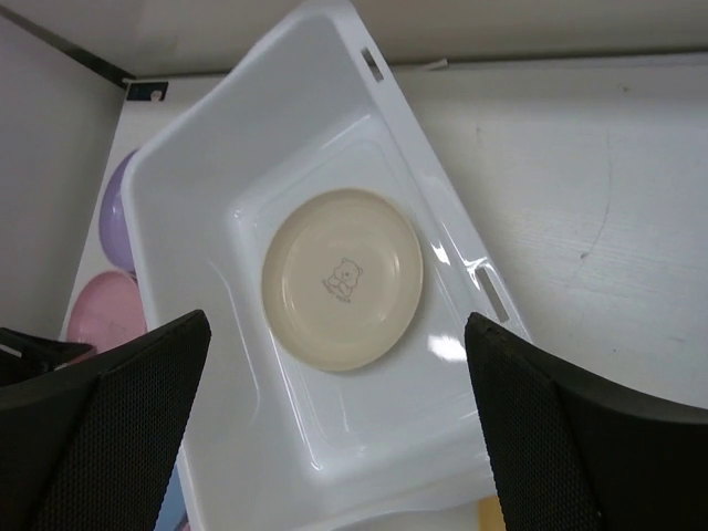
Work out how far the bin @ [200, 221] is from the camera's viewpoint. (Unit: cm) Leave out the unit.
54.5

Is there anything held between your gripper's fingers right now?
No, the gripper's fingers are open and not holding anything.

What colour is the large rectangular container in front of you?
The large container is white.

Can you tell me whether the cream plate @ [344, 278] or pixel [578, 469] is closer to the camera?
pixel [578, 469]

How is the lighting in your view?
Somewhat dim, with glare spots

